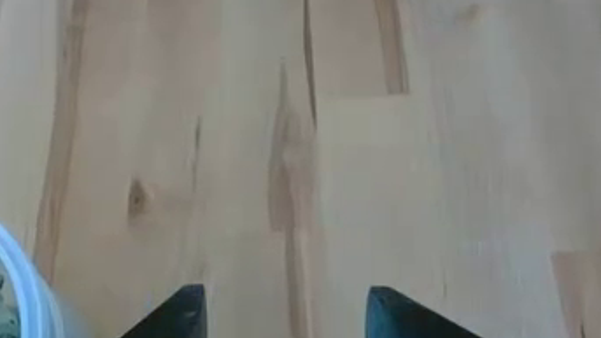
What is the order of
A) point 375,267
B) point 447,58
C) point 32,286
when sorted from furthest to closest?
point 447,58 > point 375,267 > point 32,286

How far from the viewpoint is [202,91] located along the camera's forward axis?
10.95 inches

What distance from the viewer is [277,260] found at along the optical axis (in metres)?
0.237

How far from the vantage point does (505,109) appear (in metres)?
0.262

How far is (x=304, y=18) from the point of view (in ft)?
0.966

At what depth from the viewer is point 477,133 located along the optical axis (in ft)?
0.846

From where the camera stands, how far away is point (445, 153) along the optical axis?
25.4 centimetres

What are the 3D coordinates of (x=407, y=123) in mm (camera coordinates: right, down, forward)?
(47, -20, 262)

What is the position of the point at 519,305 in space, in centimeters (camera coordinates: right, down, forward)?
(8.3, 5.2, 22.3)

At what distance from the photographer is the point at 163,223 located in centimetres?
24.8

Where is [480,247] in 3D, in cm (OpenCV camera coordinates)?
(7.1, 3.2, 23.4)

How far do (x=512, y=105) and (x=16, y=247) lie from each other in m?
0.211

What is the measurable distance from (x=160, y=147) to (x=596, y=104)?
0.193 m

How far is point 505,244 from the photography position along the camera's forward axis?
0.768ft

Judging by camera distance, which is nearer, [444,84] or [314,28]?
[444,84]

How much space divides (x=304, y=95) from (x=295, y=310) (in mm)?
103

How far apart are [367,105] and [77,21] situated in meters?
0.165

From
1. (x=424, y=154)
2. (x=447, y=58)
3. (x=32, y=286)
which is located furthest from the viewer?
(x=447, y=58)

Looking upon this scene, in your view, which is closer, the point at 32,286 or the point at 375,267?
the point at 32,286

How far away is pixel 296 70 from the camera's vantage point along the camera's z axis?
0.919 feet

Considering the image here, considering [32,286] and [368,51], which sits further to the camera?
[368,51]

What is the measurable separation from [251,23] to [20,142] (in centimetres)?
13.2

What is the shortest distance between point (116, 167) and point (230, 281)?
80mm
